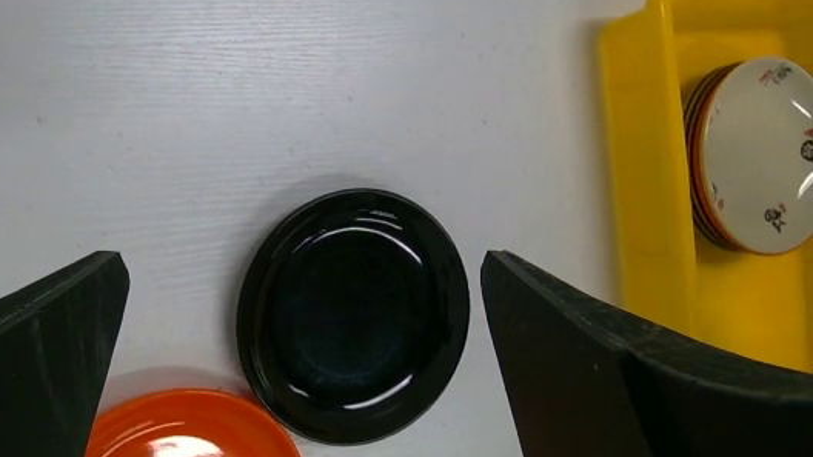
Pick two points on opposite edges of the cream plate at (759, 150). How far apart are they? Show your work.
Actual size ~ 14.7 cm
Opposite edges: (756, 60), (756, 251)
Size in pixels = 251 - 60 = 191 px
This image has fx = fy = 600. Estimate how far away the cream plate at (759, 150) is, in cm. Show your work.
Depth = focal length * actual size / size in pixels = 600 * 14.7 / 191 = 46.2 cm
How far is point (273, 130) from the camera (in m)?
0.35
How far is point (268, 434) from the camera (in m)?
0.33
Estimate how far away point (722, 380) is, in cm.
6.7
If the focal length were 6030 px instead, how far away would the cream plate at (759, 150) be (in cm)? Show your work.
Depth = focal length * actual size / size in pixels = 6030 * 14.7 / 191 = 464.1 cm
